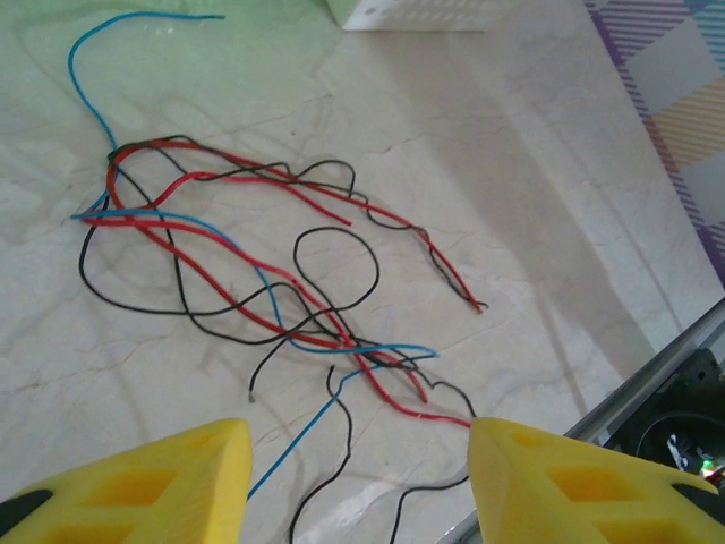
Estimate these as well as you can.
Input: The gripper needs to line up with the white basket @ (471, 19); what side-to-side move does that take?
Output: 10 cm to the right.
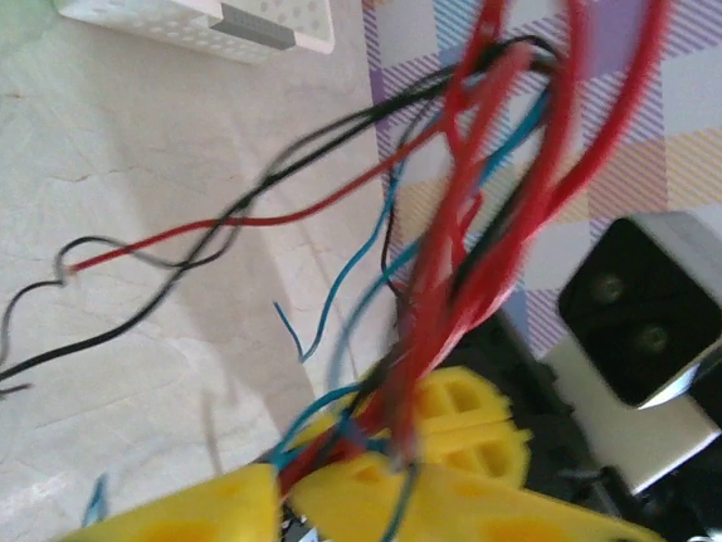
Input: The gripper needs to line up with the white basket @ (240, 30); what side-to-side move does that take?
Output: 7 cm to the left.
